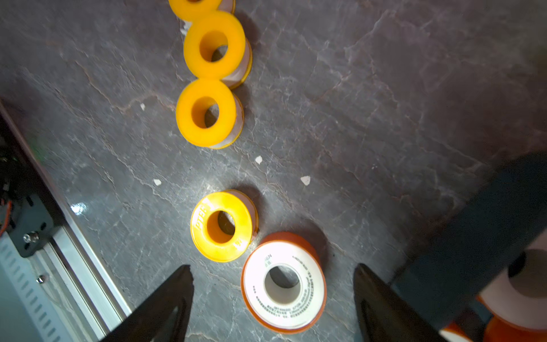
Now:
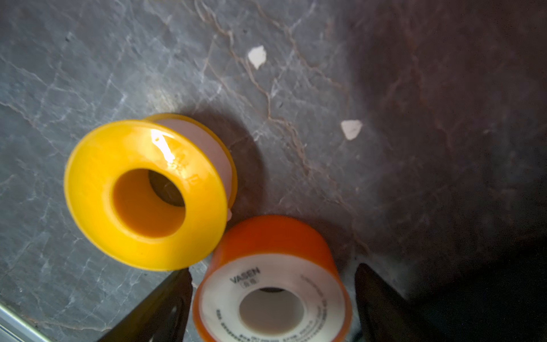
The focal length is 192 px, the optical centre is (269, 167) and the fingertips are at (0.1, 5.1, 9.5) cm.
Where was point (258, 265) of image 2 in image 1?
[270, 252]
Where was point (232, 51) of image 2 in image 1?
[249, 160]
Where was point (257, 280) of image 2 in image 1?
[271, 261]
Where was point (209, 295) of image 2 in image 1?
[248, 276]
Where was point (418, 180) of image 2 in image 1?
[350, 199]
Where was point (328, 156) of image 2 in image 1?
[299, 195]
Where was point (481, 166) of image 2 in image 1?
[380, 185]
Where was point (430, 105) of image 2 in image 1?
[338, 162]
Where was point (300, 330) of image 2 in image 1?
[301, 298]
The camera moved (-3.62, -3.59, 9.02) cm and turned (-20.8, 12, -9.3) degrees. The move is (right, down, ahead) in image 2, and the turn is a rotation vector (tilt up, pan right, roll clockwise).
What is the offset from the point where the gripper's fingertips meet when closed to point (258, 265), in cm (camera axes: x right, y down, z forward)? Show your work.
In image 1: (270, 252)
Lens distortion: small
Without the rotation = (270, 252) rotated by (20.8, -12, 9.3) degrees = (223, 174)
Shift in y = 174 - 265 = -91 px
Pixels from centre = 174 - 167 = 7 px
Depth = (focal length * move down - pixels from centre * move ahead) / shift = (192 * (-3.59) - 7 * 9.02) / (-91) = (-689.28 - 63.14) / (-91) = -752.42 / (-91) = 8.3 cm
Right of the camera ≈ -0.5 cm
Down from the camera ≈ 3.9 cm
From the fingertips = (right, down, depth) - fingertips = (-0.5, 3.9, 8.3) - (0.1, 5.1, 9.5) = (-0.6, -1.2, -1.2) cm
Between the fingers? maybe
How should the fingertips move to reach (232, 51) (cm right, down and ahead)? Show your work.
In image 1: (249, 160)
Lens distortion: small, but non-square pixels can throw off triangulation
Depth by eye ≈ 7.5 cm
Right of the camera ≈ -1.5 cm
Down from the camera ≈ -4.2 cm
From the fingertips = (right, down, depth) - fingertips = (-1.5, -4.2, 7.5) - (0.1, 5.1, 9.5) = (-1.6, -9.3, -2.0) cm
Between the fingers? no
